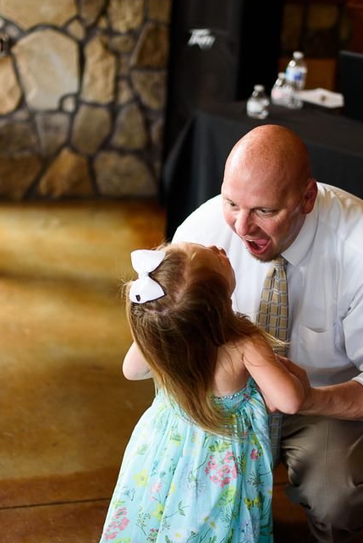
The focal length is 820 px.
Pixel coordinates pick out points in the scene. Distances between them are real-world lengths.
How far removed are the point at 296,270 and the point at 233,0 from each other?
2.30 metres

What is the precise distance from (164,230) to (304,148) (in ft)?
7.22

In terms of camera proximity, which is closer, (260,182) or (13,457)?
(260,182)

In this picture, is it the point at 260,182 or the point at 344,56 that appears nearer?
the point at 260,182

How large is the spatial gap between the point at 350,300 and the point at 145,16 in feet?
9.28

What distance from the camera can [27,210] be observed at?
4148mm

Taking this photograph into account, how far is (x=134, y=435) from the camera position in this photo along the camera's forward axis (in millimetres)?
1526

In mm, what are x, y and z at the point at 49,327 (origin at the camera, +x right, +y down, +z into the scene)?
(-481, 205, 2974)

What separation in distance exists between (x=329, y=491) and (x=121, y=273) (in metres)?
1.84

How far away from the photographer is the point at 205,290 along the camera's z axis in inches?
51.1

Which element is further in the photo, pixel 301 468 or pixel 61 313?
pixel 61 313

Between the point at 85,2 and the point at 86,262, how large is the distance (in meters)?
1.36

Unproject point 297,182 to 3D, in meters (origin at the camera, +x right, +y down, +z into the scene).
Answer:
(0.23, -0.17, 1.60)

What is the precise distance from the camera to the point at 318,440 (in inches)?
68.6

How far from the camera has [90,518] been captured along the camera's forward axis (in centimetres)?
204

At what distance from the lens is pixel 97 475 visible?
86.2 inches

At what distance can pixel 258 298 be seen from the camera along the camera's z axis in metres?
1.77

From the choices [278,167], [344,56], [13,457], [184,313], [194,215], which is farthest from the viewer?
[344,56]

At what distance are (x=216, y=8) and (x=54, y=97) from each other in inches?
37.0

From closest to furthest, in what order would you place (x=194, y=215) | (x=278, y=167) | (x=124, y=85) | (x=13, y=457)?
(x=278, y=167) < (x=194, y=215) < (x=13, y=457) < (x=124, y=85)

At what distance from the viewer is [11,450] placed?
2274mm

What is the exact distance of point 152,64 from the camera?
4217mm

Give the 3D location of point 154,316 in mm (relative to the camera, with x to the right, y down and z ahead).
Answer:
(-43, 72, 1306)
